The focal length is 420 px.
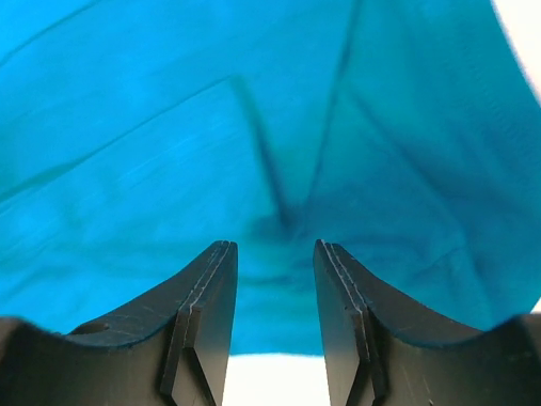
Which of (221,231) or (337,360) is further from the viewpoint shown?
(221,231)

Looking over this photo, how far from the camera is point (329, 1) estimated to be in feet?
0.488

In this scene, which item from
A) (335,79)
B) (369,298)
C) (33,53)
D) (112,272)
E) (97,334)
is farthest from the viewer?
(112,272)

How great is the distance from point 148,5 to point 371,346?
0.152 metres

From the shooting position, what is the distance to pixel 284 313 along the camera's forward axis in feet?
0.640

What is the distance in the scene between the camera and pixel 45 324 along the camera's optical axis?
22.6 cm

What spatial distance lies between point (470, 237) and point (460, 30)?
7.8 centimetres

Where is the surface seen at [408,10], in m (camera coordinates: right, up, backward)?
(0.048, 0.067, -0.143)

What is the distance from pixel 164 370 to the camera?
6.2 cm

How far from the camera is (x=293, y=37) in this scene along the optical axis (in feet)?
0.509

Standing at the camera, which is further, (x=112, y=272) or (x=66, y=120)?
(x=112, y=272)

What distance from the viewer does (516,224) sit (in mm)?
159

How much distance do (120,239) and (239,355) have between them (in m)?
0.081

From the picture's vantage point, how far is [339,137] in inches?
6.41

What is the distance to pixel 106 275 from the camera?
0.209 meters

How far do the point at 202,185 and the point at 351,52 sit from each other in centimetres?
8.1

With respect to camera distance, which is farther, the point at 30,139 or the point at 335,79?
the point at 30,139

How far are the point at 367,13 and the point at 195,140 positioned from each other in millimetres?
83

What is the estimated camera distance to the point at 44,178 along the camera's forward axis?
197 millimetres

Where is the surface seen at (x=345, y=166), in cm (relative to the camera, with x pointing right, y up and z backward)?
(3.0, 1.5, -16.6)

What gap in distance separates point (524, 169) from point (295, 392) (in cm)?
14.6

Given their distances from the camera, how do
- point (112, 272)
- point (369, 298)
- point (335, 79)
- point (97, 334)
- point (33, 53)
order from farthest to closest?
point (112, 272)
point (33, 53)
point (335, 79)
point (369, 298)
point (97, 334)

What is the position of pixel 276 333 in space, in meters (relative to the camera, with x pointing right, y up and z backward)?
(0.003, -0.062, -0.200)
